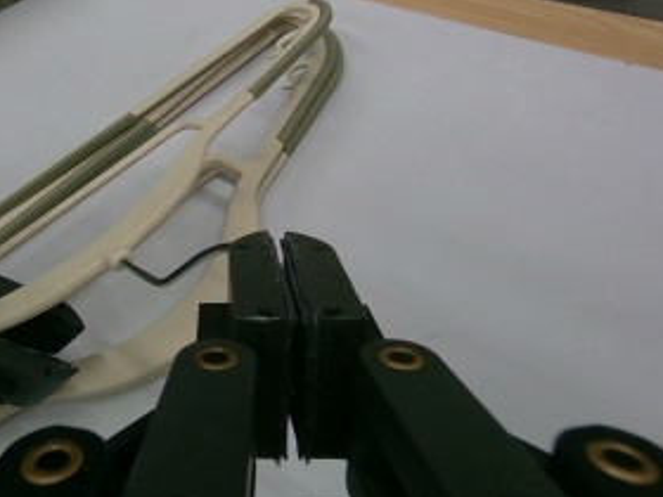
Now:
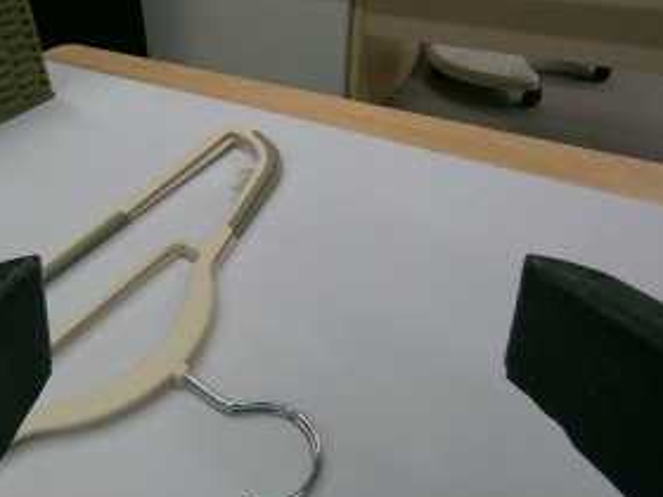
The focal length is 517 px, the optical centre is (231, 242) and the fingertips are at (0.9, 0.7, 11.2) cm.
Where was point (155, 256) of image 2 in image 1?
[185, 177]
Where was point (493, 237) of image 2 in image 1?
[621, 161]
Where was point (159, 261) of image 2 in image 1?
[191, 183]
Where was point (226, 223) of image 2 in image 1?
[274, 136]
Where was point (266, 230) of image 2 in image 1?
[323, 144]
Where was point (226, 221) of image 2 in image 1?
[274, 133]
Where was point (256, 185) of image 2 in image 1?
[313, 87]
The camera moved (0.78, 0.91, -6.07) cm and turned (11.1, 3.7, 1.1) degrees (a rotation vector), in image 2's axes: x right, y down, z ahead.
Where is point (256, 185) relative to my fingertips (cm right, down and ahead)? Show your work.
Same point in image 1: (313, 87)
Lens distortion: small
Without the rotation = (313, 87) rotated by (-11.1, -3.7, -1.1) degrees = (275, 191)
Disparity in x = 275 - 256 = 19 px
Pixels from centre = 275 - 231 = 44 px
Depth = (focal length * move right - pixels from centre * move ahead) / disparity = (517 * 0.78 - 44 * (-6.07)) / 19 = (403.26 - (-267.08)) / 19 = 670.34 / 19 = 35.3 cm
Right of the camera = (x - centre x) * depth / focal length = (256 - 231) * 35.3 / 517 = 1.7 cm
Down from the camera = (y - centre y) * depth / focal length = (185 - 242) * 35.3 / 517 = -3.9 cm
From the fingertips = (right, down, depth) - fingertips = (1.7, -3.9, 35.3) - (0.9, 0.7, 11.2) = (0.8, -4.6, 24.1) cm
Is that point where the fingertips would close? no
